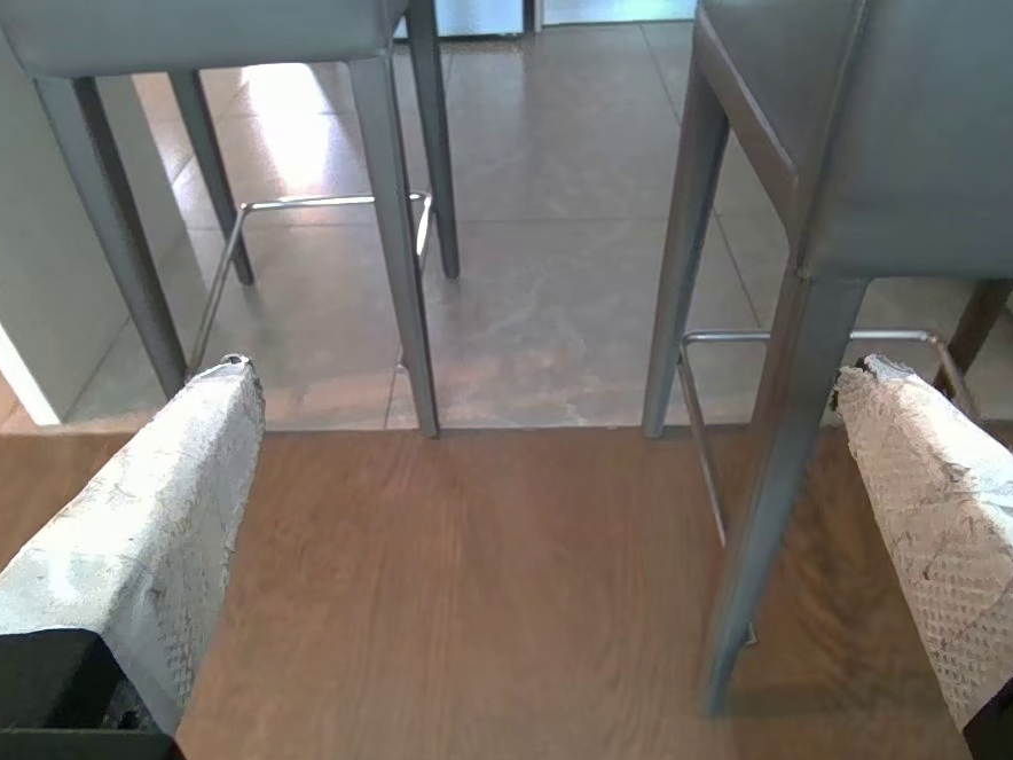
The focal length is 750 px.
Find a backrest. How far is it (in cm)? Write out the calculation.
Position in the image: (80, 38)
Opposite edges: (8, 38), (391, 38)
Apparent span = 391 - 8 = 383 px
Actual span ~ 36.2 cm
Depth = focal length * actual span / apparent span = 750 * 36.2 / 383 = 70.9 cm
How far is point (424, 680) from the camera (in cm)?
80.9
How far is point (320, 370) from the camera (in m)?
1.19
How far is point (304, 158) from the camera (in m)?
1.74
